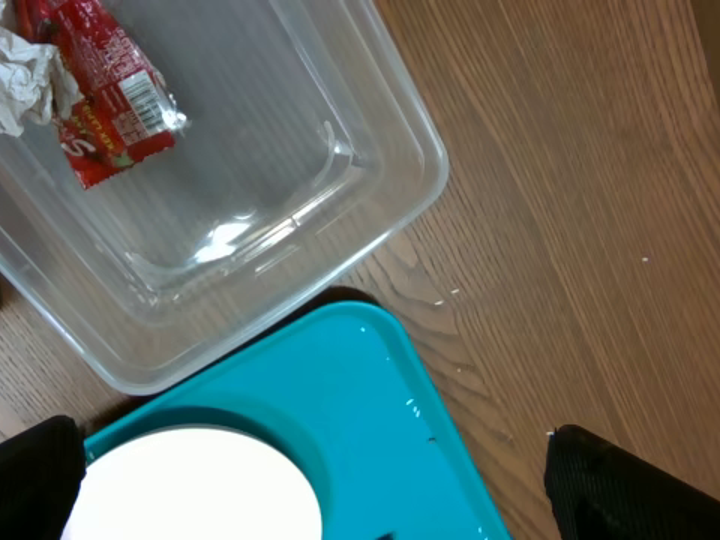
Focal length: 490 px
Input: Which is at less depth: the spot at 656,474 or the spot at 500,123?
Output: The spot at 656,474, I think.
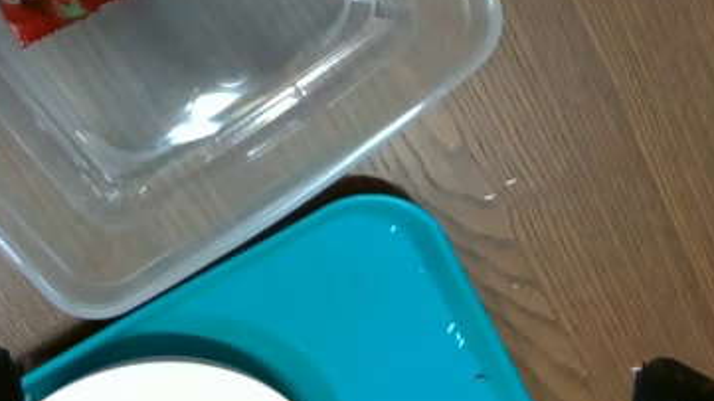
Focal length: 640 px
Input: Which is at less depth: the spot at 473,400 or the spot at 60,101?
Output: The spot at 60,101, I think.
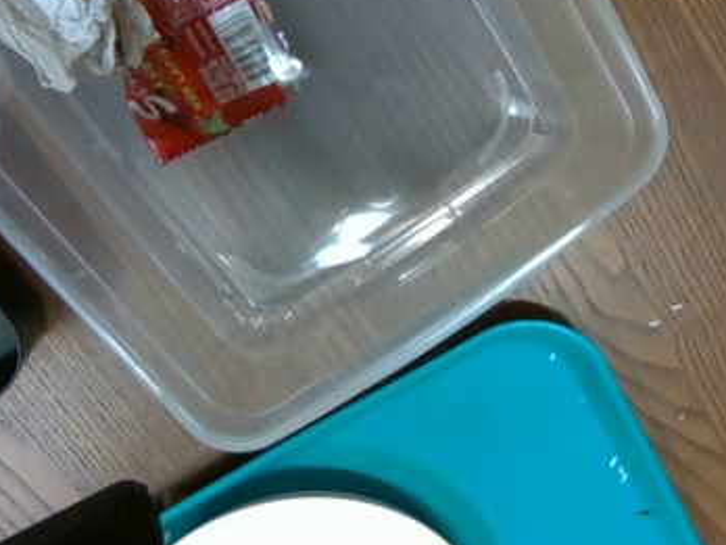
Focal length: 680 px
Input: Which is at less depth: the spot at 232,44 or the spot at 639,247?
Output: The spot at 232,44, I think.
